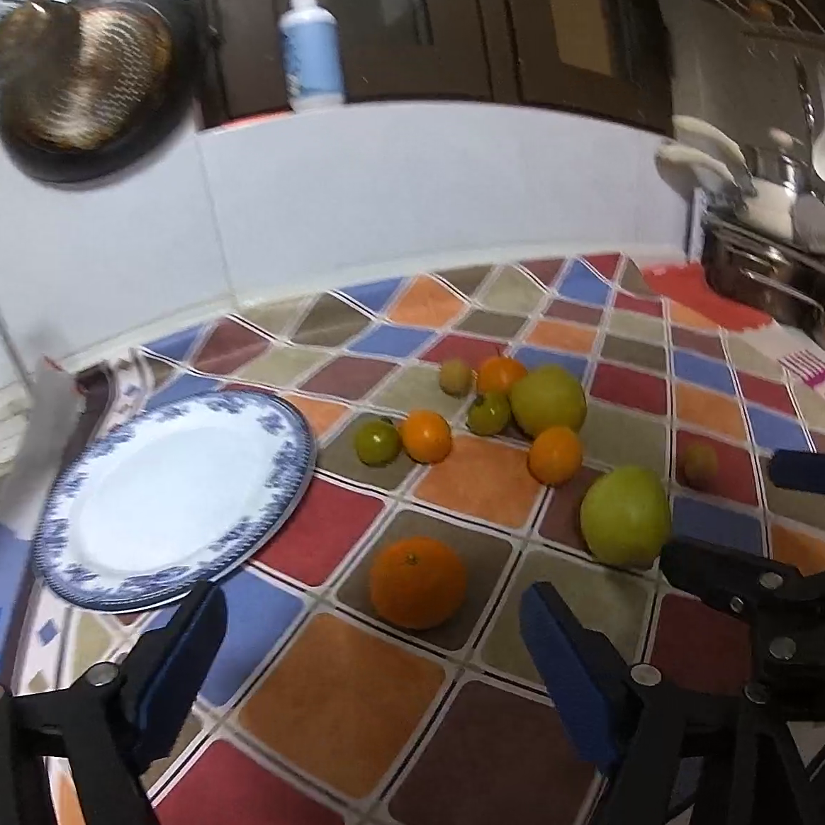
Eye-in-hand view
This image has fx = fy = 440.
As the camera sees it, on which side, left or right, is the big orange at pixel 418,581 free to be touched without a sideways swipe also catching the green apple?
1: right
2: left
2
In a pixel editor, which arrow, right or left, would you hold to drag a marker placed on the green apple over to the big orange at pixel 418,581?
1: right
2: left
2
